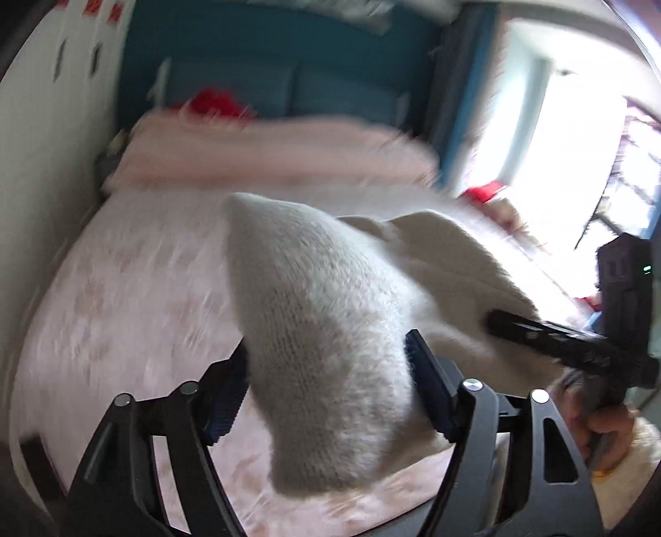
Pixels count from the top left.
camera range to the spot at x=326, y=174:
1.091 meters
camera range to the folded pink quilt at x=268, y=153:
0.907 meters
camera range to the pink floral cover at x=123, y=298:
0.363 meters
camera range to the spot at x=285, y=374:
0.085 meters
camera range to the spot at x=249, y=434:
0.259 meters
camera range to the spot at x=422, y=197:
1.194 meters
